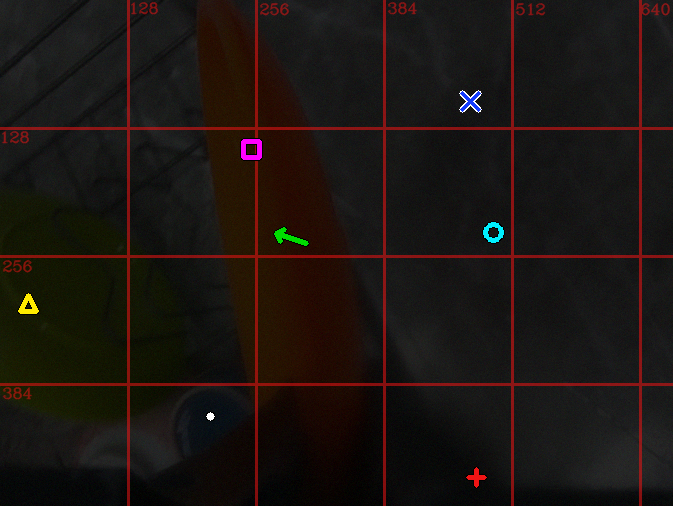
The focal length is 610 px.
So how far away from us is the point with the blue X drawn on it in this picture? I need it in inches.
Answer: 13.4 inches
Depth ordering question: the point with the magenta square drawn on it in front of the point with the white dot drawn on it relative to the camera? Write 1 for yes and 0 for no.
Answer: 1
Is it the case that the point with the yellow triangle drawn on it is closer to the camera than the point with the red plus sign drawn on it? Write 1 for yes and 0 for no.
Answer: 0
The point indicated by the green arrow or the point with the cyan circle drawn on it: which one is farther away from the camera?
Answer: the point with the cyan circle drawn on it
